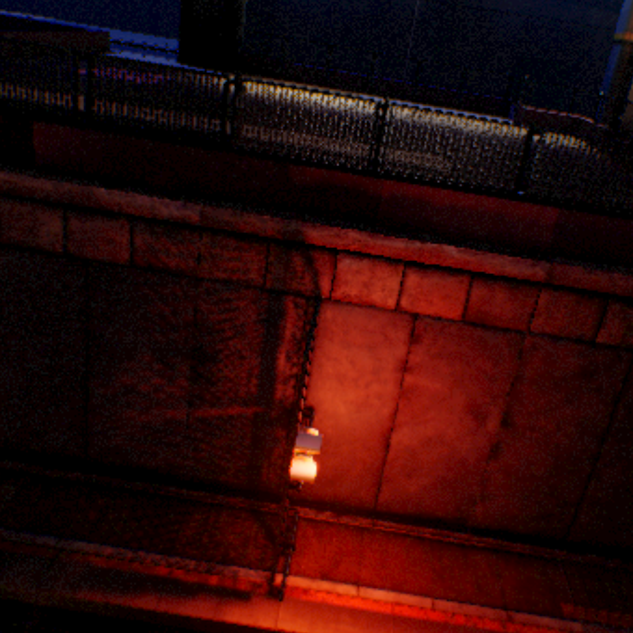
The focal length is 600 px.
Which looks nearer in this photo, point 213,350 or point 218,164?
point 218,164

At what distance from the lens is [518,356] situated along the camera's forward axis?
35.9 ft

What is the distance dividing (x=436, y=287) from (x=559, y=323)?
7.59 ft

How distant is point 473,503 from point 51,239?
9665mm

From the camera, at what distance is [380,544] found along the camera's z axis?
41.0 ft

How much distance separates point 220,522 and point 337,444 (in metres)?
2.79

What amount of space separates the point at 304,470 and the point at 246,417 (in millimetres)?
2642

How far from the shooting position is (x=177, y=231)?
10513 millimetres

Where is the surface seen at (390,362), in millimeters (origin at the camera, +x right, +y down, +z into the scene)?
(1411, 797, 11291)

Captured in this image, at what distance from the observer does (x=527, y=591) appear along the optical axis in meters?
11.9

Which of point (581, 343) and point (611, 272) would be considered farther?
point (581, 343)

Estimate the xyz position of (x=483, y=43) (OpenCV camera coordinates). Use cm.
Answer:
(1128, -1846, 3769)

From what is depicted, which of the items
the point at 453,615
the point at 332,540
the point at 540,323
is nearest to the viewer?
the point at 540,323

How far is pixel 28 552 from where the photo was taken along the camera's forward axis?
11.4 metres

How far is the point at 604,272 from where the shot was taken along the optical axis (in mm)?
9828

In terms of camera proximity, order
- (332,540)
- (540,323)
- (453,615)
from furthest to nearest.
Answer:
(332,540) → (453,615) → (540,323)

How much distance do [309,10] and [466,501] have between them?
35.0 m

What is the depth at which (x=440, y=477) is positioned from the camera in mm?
12360

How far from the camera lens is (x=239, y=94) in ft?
31.4

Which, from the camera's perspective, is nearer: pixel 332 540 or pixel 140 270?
pixel 140 270

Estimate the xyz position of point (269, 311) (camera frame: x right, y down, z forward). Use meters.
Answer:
(-0.84, -0.14, 11.08)

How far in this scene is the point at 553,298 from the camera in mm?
10316

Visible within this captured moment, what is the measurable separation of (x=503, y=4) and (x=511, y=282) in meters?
33.7
